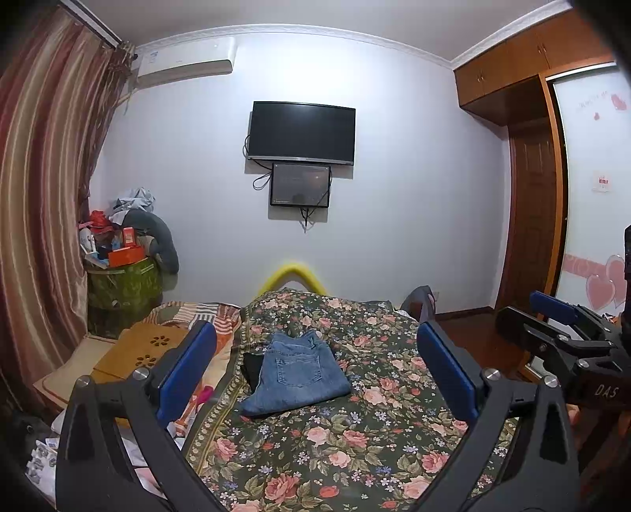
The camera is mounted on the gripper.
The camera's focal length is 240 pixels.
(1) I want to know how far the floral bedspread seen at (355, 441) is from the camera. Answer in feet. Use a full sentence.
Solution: The distance between the lens and the floral bedspread seen at (355, 441) is 1.1 ft.
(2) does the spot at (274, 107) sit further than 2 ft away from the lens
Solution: Yes.
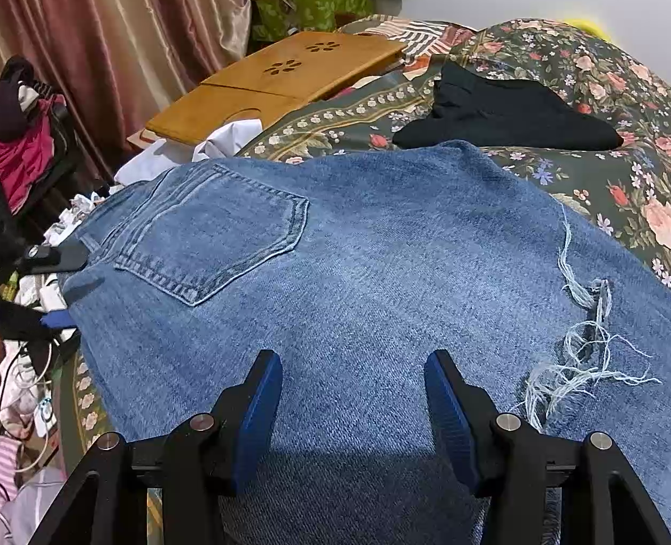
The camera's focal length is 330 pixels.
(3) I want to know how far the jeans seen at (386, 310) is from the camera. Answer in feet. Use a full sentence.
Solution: The distance between the lens and the jeans seen at (386, 310) is 0.4 ft.
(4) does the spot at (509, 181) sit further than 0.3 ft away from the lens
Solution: Yes.
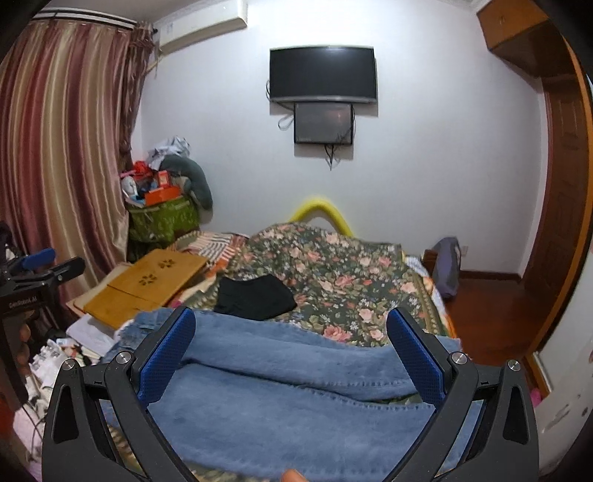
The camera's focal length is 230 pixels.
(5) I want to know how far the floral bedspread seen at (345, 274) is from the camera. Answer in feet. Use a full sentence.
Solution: The distance between the lens and the floral bedspread seen at (345, 274) is 2.5 ft.
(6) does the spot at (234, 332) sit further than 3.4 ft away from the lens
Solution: No.
